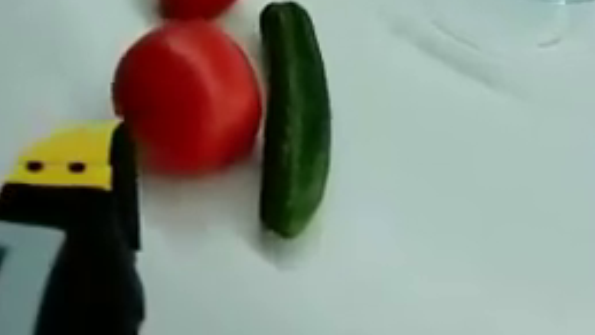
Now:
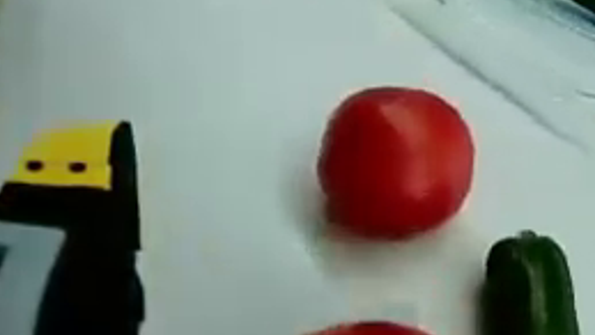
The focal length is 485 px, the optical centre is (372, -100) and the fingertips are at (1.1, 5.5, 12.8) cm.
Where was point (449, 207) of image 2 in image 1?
out of view
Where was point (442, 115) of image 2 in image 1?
out of view
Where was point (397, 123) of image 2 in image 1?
out of view
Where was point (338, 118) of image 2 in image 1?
out of view
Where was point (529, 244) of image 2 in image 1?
[283, 5]
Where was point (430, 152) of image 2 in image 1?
out of view
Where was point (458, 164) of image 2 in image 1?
out of view
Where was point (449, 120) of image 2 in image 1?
out of view
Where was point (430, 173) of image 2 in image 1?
out of view
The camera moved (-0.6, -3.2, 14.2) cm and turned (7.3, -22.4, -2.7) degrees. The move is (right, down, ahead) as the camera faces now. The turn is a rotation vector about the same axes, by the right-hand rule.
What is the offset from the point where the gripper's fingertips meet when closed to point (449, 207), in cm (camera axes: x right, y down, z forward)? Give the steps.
In image 1: out of view, so can't triangulate
Depth ≈ 16.8 cm
Right of the camera ≈ 3.1 cm
Down from the camera ≈ 12.6 cm
Offset = (right, down, depth) - fingertips = (3.1, 12.6, 16.8) - (1.1, 5.5, 12.8) = (2.0, 7.1, 4.0) cm
Between the fingers? no
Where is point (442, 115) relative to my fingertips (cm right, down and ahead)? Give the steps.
In image 1: out of view, so can't triangulate
Depth ≈ 18.8 cm
Right of the camera ≈ 2.9 cm
Down from the camera ≈ 9.1 cm
Offset = (right, down, depth) - fingertips = (2.9, 9.1, 18.8) - (1.1, 5.5, 12.8) = (1.8, 3.6, 6.0) cm
Between the fingers? no
